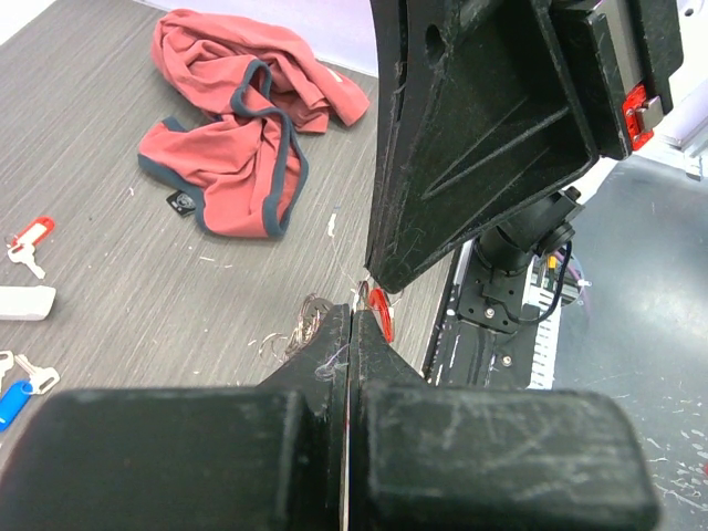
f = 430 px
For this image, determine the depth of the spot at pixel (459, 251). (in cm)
52.6 centimetres

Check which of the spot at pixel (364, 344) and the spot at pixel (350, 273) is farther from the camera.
the spot at pixel (350, 273)

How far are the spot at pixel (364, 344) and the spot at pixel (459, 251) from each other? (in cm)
43.9 centimetres

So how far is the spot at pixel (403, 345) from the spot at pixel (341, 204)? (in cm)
19.4 centimetres

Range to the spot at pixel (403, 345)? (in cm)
46.5 centimetres

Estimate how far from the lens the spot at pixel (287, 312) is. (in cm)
46.9 centimetres

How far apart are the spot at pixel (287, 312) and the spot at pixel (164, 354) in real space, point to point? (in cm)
13.0 centimetres

